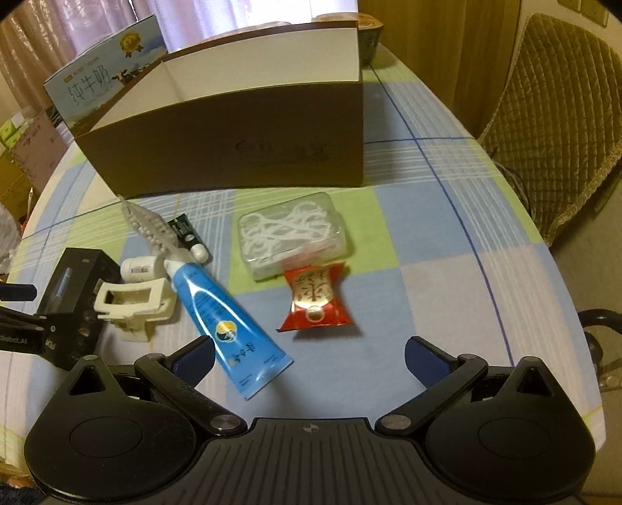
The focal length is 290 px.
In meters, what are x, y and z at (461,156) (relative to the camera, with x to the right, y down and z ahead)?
(0.184, -0.137, 0.299)

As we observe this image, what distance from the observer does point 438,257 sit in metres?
0.235

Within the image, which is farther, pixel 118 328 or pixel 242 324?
pixel 118 328

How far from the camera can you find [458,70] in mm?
614

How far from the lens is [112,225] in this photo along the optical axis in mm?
324

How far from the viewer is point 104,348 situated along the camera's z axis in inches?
9.05

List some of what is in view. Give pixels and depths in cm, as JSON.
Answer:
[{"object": "red sachet", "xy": [317, 300], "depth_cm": 19.7}, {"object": "open brown box", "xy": [232, 143], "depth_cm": 25.4}, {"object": "cream hair clip", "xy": [134, 303], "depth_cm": 23.4}, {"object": "blue tube", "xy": [229, 326], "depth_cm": 21.5}]

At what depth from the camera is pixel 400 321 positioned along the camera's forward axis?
0.211 m

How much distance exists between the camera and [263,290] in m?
0.243

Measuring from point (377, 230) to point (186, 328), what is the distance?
0.190 m

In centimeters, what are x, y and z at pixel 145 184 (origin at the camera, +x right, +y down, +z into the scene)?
(-20.7, -10.9, 31.7)

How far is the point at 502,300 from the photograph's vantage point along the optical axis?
203 mm

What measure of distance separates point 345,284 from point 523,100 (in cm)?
78.0

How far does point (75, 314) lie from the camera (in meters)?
0.207

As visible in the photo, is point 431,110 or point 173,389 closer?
point 173,389

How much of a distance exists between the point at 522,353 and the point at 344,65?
444 millimetres

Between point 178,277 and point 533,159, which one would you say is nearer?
point 178,277

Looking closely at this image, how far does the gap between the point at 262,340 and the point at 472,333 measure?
0.531 feet
